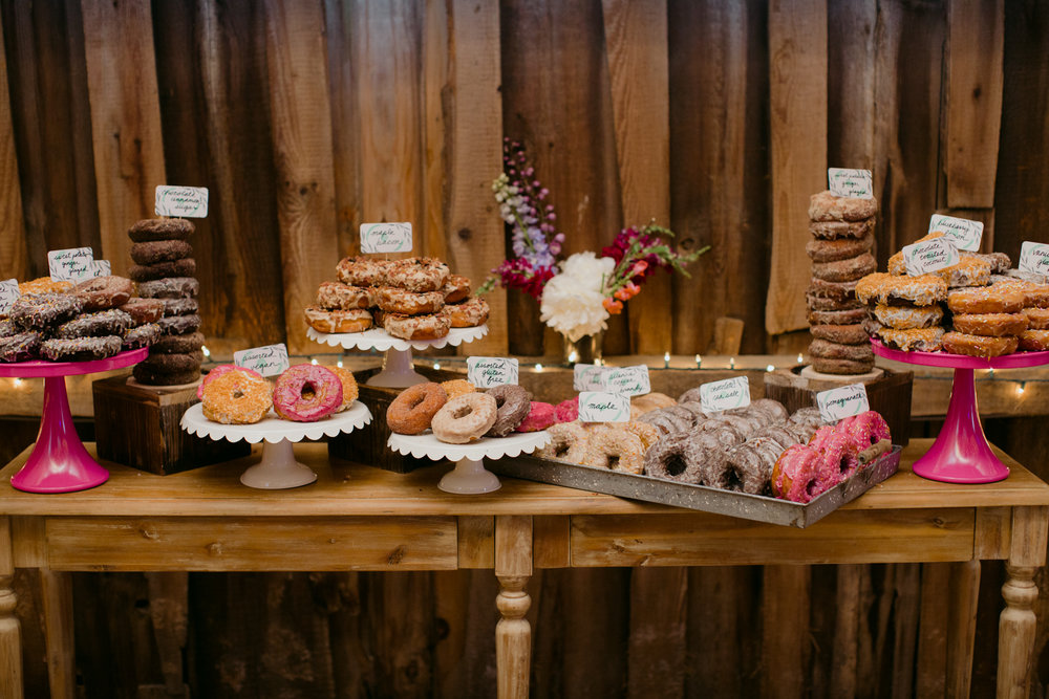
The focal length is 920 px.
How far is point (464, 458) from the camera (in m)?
2.053
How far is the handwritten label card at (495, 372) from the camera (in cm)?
228.3
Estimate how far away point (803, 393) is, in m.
2.406
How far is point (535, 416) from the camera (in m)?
2.283
